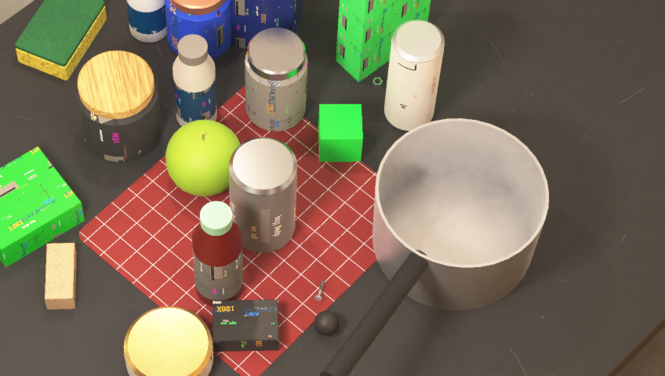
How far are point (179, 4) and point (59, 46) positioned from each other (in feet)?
0.473

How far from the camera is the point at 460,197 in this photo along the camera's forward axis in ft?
5.772

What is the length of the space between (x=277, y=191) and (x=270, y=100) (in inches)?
6.00

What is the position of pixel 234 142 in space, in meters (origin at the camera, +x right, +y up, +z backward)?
(-0.099, 0.046, -1.718)

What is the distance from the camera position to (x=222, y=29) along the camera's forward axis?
5.915 feet

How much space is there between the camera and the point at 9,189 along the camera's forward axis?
170.5cm

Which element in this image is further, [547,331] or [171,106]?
[171,106]

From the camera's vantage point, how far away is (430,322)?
1.689 metres

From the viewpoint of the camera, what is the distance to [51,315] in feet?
5.503

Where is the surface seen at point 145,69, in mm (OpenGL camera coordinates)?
(-189, 120, -1719)

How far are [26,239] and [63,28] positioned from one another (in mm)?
258

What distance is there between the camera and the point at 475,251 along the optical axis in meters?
1.727

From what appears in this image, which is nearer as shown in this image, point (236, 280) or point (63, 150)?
point (236, 280)

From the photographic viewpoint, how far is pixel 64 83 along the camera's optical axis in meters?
1.820

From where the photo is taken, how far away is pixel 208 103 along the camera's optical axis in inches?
69.24

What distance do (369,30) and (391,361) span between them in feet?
1.144
